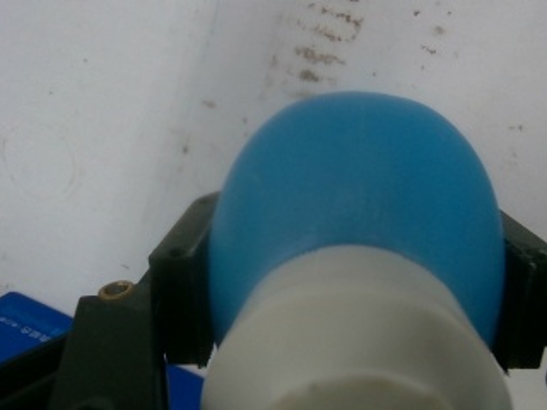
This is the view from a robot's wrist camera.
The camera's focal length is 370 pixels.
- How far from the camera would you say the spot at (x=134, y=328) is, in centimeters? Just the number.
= 6.3
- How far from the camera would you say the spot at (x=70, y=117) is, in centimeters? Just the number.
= 24.0
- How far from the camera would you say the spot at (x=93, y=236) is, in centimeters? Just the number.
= 26.0
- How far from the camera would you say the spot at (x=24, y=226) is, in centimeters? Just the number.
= 26.8
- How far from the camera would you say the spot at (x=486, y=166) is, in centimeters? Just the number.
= 19.9
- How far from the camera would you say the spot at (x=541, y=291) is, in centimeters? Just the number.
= 6.9
